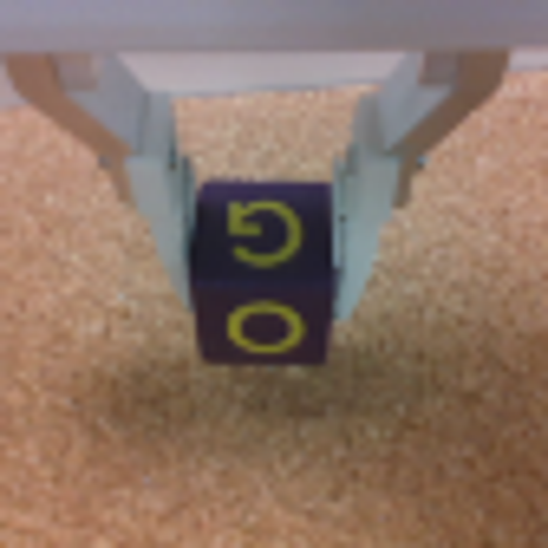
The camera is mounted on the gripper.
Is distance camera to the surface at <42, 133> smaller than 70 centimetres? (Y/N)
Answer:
Y
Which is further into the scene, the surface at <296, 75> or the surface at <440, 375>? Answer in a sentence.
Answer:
Comparing the surface at <296, 75> with the surface at <440, 375>, the object at greater depth is the surface at <296, 75>.
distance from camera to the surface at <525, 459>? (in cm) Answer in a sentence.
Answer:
The camera is separated from the surface at <525, 459> by 20.2 centimetres.
